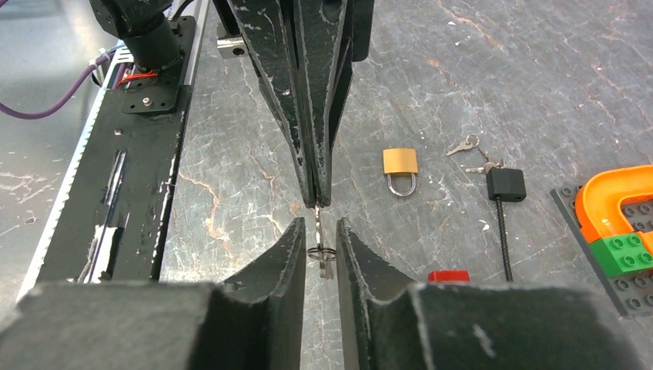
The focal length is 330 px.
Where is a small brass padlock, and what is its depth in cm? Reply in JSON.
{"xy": [400, 157], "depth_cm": 36.7}
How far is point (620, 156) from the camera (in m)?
0.37
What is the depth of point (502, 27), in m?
0.49
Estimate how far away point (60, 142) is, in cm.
41.3
